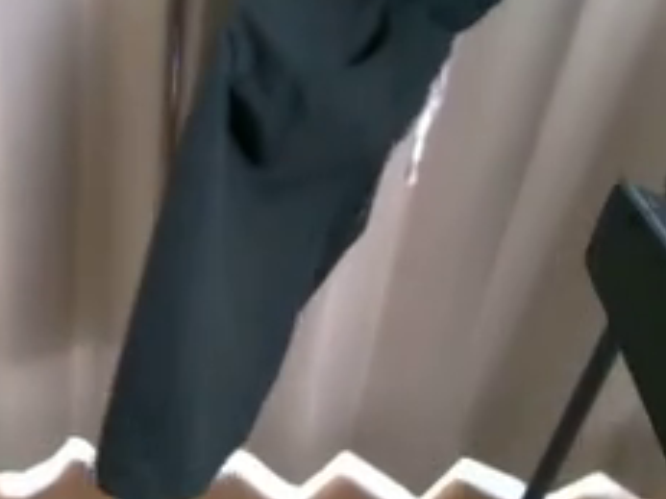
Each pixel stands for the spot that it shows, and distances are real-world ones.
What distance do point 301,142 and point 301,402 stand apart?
0.806m

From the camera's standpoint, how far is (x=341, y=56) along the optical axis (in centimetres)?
58.6

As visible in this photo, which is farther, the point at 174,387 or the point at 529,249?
the point at 529,249

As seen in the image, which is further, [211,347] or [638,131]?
[638,131]

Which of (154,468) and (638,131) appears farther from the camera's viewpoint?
(638,131)

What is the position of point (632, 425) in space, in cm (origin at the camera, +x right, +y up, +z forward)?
(43.5, -26.1, 148.8)

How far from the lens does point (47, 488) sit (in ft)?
4.606

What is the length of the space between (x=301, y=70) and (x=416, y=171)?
0.641m

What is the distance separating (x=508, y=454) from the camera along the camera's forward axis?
59.59 inches

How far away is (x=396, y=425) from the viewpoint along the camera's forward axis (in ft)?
4.735

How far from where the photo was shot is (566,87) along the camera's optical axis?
1.071m

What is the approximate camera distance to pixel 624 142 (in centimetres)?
117.3

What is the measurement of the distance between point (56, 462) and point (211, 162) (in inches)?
40.67

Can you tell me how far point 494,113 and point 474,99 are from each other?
0.091 ft

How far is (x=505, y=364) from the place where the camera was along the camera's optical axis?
139.2cm

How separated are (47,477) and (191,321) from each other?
0.959 metres

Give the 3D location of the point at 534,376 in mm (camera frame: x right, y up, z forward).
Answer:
(278, -179, 1404)

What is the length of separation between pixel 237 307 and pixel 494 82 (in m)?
0.558

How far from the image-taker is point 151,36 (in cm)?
97.3

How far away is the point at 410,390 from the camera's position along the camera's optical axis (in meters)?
1.388

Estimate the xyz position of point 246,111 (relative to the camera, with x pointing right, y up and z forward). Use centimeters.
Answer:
(-5.3, 8.2, 55.7)
